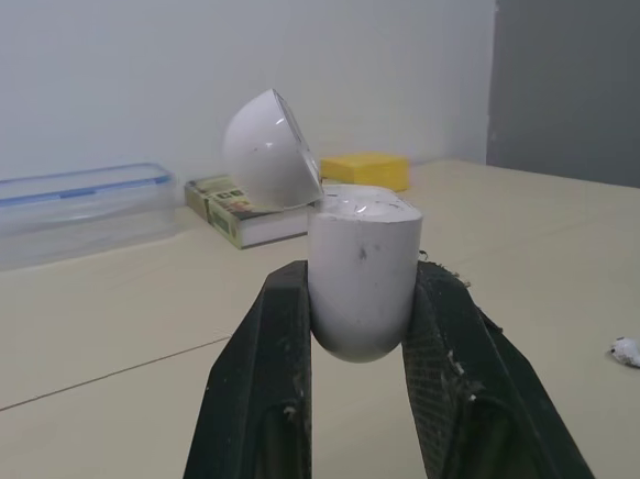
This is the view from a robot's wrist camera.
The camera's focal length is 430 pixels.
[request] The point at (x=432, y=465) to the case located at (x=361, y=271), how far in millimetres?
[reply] 34
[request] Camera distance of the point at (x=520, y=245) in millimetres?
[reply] 422
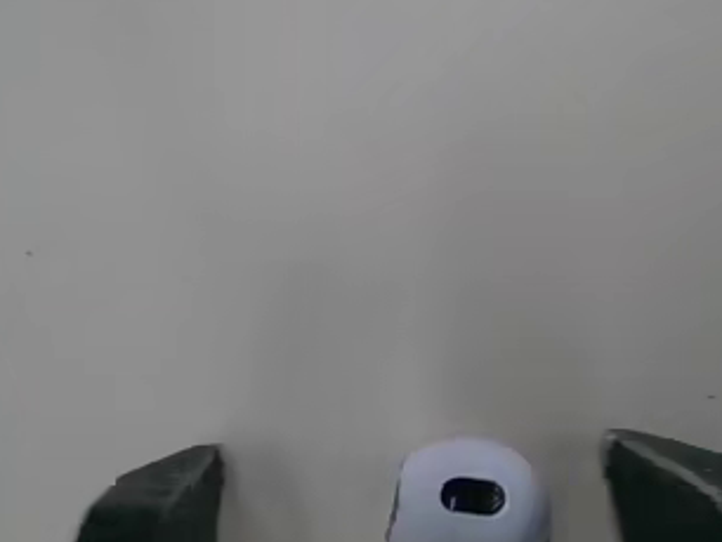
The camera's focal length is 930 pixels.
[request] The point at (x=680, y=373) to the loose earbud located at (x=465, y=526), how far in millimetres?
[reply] 30
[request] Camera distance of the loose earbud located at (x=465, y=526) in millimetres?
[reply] 94
